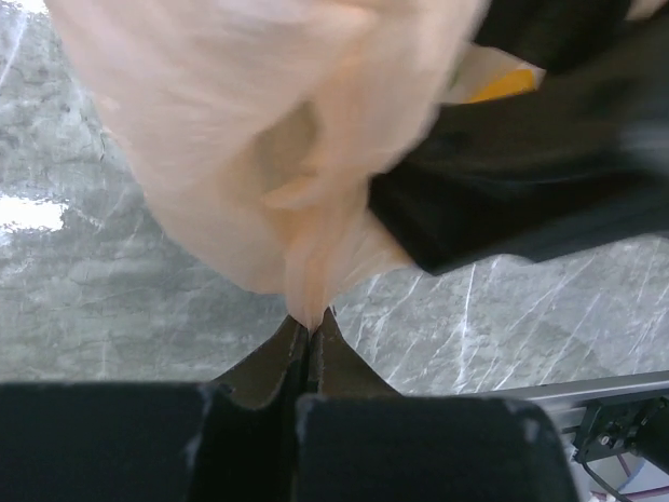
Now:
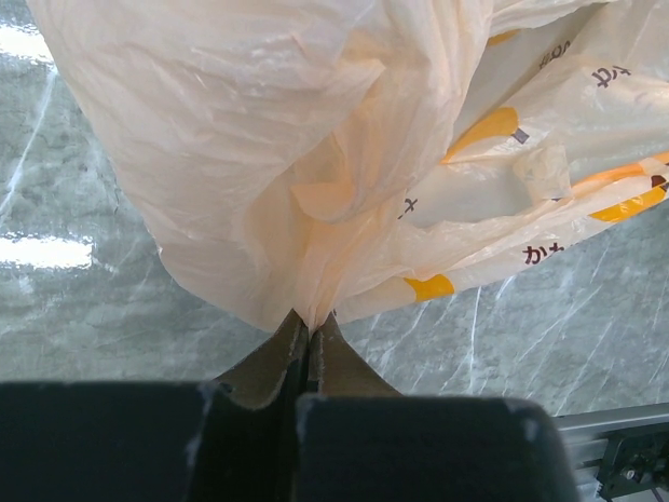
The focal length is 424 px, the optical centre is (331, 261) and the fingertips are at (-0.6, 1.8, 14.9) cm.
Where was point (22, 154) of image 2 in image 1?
out of view
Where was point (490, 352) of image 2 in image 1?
[483, 321]
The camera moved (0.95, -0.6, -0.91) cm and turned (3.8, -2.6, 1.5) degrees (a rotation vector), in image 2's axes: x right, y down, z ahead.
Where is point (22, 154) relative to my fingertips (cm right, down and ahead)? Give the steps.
Match in image 1: out of view, so can't triangulate
Depth by eye ≈ 17.8 cm
Right of the camera ≈ -13.2 cm
Down from the camera ≈ -4.6 cm
Offset = (right, down, depth) - fingertips = (-13.2, -4.6, 17.8) - (-0.6, 1.8, 14.9) = (-12.6, -6.4, 2.9) cm
Would the fingertips close on that exact spot? no
